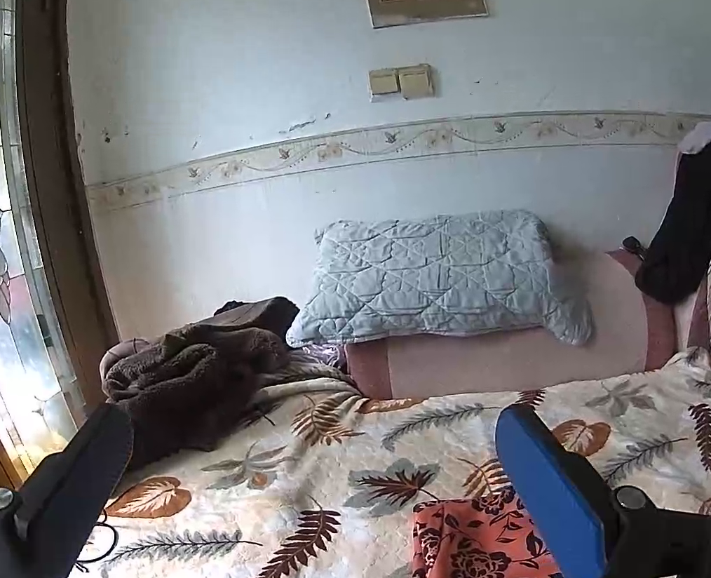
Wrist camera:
Input: Checking: how far is pixel (87, 350) from my camera right now (mm)? A rough figure will do. Format: JSON
Output: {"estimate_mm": 1193}
Input: What is the distance between the camera and pixel (485, 191) (mm)? A rough figure will do. Format: JSON
Output: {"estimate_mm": 1107}
Input: Give the depth of pixel (161, 476) relative to the camera. Use mm. A rough figure will do. Format: JSON
Output: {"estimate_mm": 669}
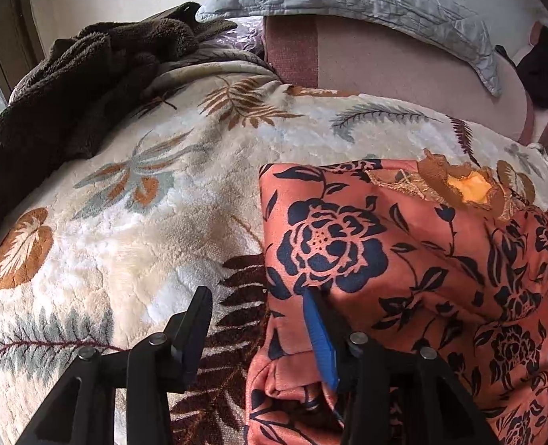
Input: Checking: how far is pixel (109, 51) from my camera right now (mm)? A rough figure will do. Format: JSON
Output: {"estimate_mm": 251}
Input: What is the distance between the camera and pixel (132, 205) (mm)? A rough figure will do. Format: JSON
Output: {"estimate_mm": 200}
Input: Give the depth of pixel (177, 286) relative to the camera. Use mm. A rough figure will do. Format: JSON
Output: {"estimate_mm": 144}
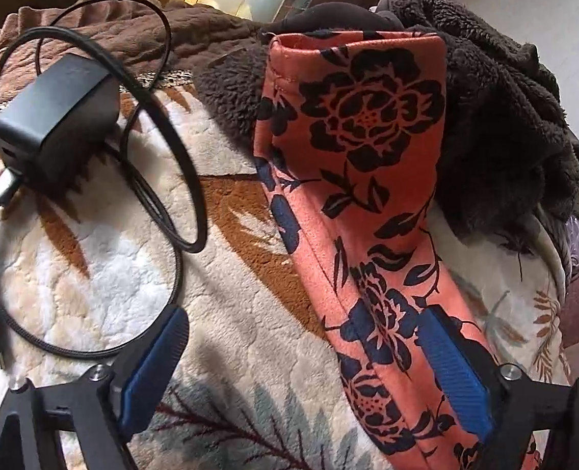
Input: Checking: how far is pixel (245, 387) from my camera right now (mm)? A rough figure will do. Format: JSON
Output: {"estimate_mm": 133}
Input: What is the distance between the camera and pixel (284, 279) (mm)? A rough figure will do. Format: JSON
Output: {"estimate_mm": 169}
Input: Give the depth of pixel (41, 326) relative to the camera. Use mm. A rough figure will do. Format: JSON
Output: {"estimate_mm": 98}
